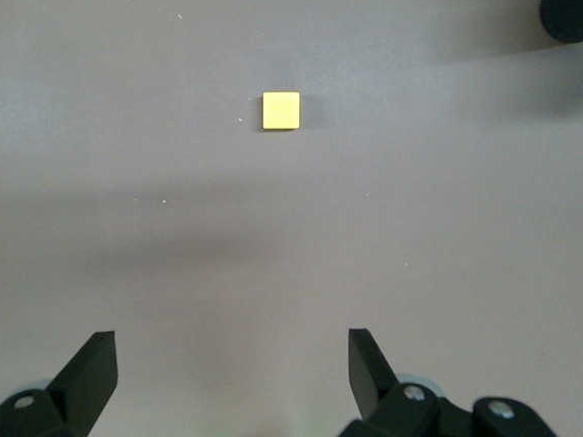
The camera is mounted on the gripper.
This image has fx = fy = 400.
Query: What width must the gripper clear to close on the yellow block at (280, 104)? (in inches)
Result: 2.0 in
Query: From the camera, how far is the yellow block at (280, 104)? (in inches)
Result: 21.7 in
